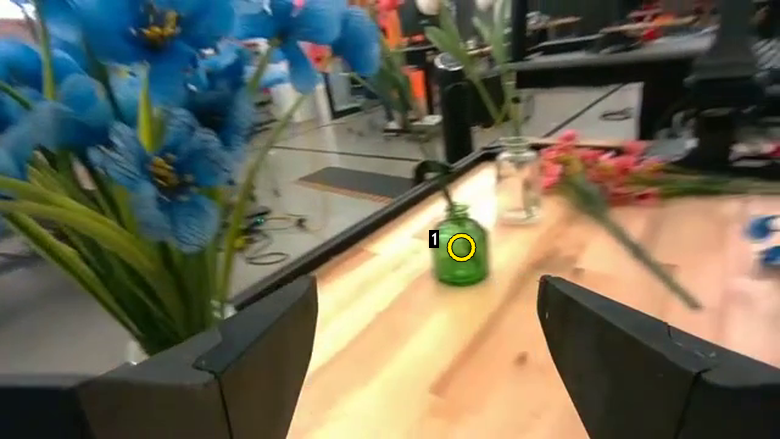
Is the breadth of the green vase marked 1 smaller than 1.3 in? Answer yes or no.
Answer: No.
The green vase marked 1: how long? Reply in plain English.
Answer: Approximately 3.4 in.
